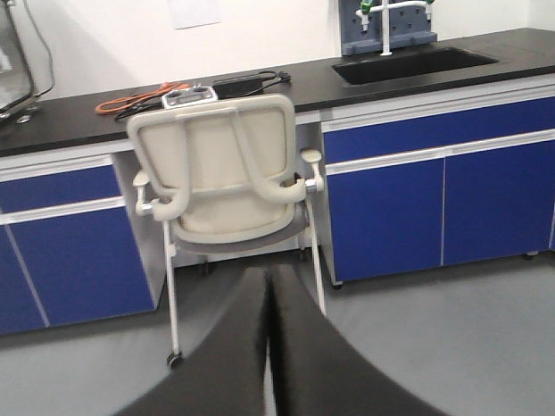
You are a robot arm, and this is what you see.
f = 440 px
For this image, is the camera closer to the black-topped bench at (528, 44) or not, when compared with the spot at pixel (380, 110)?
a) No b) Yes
a
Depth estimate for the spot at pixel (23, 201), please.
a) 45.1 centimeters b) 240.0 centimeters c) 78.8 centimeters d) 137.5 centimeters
d
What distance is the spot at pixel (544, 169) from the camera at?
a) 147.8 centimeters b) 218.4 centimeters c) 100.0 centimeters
a
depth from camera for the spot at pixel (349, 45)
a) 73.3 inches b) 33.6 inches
a
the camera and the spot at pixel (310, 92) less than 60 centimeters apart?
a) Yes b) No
b
